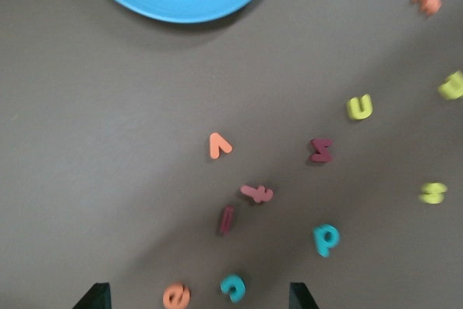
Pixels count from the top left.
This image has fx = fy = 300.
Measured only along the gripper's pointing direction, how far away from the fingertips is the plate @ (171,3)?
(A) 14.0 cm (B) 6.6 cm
(A) 14.0 cm
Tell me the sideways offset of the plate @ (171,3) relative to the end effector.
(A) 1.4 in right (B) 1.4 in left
(B) 1.4 in left
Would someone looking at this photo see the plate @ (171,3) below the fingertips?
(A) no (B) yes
(A) no
